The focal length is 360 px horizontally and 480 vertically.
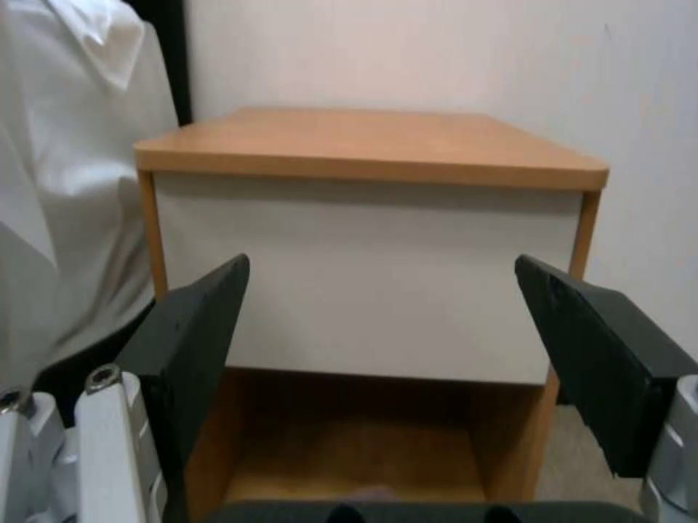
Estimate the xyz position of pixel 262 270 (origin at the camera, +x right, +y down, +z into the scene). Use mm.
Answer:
(-79, 6, 319)

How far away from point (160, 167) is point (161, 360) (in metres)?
0.239

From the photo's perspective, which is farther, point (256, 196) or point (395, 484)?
point (395, 484)

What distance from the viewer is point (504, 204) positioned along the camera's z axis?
0.951 ft

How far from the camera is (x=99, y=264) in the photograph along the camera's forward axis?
33.8 cm

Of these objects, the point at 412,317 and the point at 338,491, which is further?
the point at 338,491

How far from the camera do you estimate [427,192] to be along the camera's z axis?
290mm

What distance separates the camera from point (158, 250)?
12.47 inches

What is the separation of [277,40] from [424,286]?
1.382ft

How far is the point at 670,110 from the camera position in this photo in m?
0.572

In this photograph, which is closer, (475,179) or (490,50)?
(475,179)

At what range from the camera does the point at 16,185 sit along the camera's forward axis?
260 mm

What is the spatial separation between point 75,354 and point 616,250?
80.9 cm

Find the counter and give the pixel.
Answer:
[371,148]

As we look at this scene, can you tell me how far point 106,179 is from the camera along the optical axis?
0.346 metres

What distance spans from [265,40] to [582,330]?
587 millimetres

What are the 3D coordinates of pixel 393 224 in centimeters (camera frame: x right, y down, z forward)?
(3.6, -2.4, 30.0)

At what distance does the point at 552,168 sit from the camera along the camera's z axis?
10.30 inches
